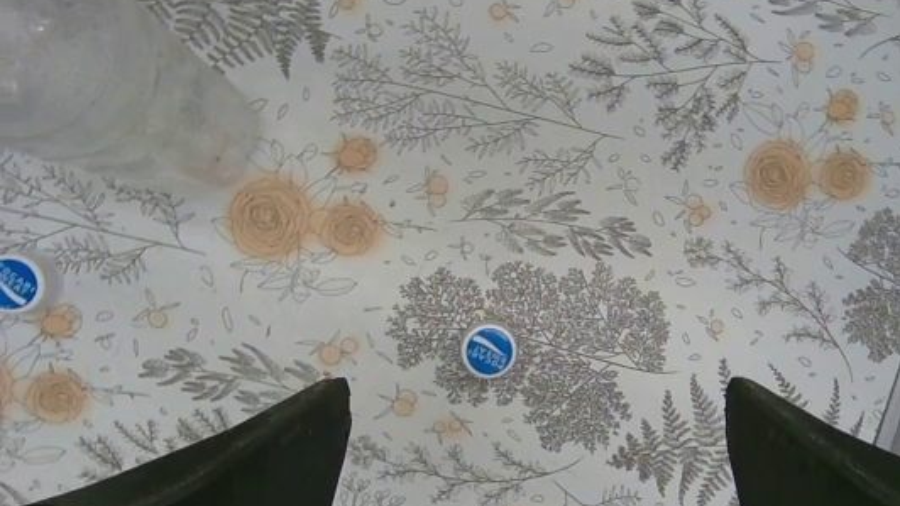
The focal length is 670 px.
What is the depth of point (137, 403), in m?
0.343
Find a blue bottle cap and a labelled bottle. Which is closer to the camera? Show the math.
Blue bottle cap: pixel (491, 351), depth: about 36.3 cm
Labelled bottle: pixel (107, 93), depth: about 20.0 cm
Compare the depths: 20.0 < 36.3
Closer: labelled bottle
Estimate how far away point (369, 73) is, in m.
0.346
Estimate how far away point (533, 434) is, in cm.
37.3
